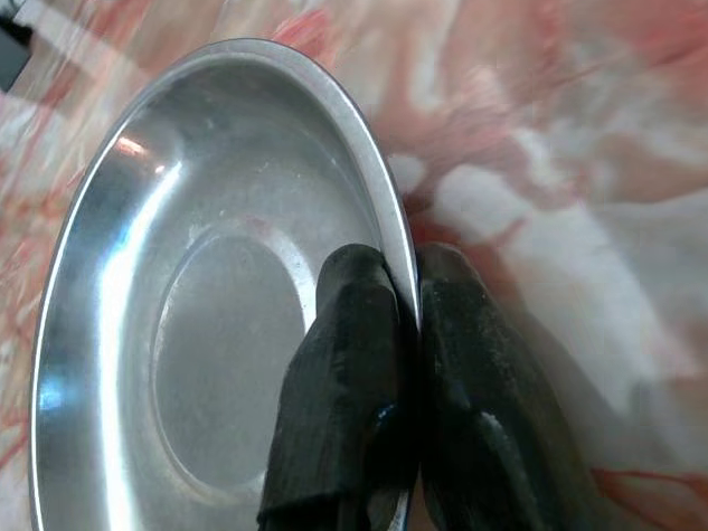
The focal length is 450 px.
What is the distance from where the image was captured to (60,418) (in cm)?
18.8

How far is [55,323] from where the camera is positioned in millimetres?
195

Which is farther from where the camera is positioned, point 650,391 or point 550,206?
point 550,206

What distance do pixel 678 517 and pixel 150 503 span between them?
0.163 meters

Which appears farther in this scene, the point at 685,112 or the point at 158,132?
the point at 158,132

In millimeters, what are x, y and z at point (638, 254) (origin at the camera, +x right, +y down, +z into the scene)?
(62, -2, 98)

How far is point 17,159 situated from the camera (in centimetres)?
48.8

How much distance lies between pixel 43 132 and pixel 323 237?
46.4cm

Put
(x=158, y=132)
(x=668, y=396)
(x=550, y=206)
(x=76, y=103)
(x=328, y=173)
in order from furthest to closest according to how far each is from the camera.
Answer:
(x=76, y=103) → (x=158, y=132) → (x=328, y=173) → (x=550, y=206) → (x=668, y=396)

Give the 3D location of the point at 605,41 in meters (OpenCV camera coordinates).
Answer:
(0.067, -0.059, 0.118)

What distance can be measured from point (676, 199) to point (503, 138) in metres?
0.046

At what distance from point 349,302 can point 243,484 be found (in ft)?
0.321

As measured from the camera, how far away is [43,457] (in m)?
0.179

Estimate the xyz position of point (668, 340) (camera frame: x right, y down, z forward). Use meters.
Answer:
(0.063, 0.015, 0.090)

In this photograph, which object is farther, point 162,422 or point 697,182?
point 162,422

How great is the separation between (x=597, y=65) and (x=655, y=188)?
0.039 metres

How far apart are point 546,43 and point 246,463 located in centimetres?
15.3

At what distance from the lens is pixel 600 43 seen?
119 millimetres

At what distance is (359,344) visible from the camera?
6.3cm

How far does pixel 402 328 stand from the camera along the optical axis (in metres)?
0.076

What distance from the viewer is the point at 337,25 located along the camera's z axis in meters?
0.194

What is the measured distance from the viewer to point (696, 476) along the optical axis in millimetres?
83

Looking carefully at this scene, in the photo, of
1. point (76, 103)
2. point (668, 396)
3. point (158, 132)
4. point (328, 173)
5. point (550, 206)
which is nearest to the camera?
point (668, 396)
